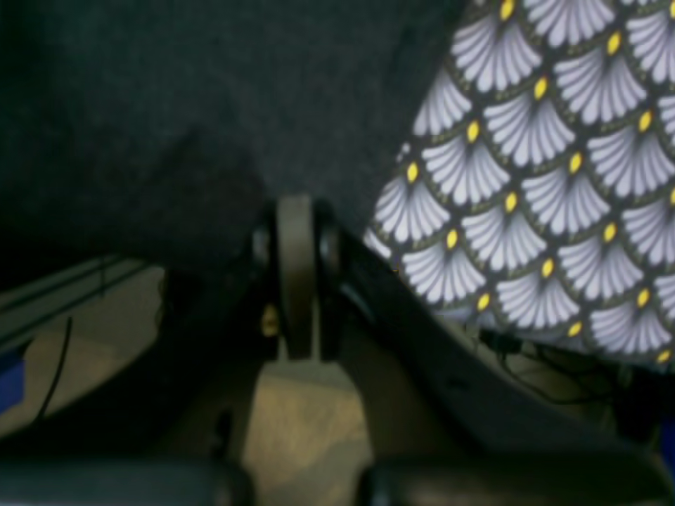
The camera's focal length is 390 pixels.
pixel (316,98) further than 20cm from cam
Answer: No.
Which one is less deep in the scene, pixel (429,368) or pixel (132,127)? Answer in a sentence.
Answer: The closer one is pixel (429,368).
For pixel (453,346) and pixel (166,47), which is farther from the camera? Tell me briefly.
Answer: Pixel (166,47), by depth.
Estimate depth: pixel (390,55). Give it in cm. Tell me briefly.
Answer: Around 13.5cm.
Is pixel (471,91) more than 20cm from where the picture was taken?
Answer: No.
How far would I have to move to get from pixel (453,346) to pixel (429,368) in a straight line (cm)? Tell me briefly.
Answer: approx 0.8cm
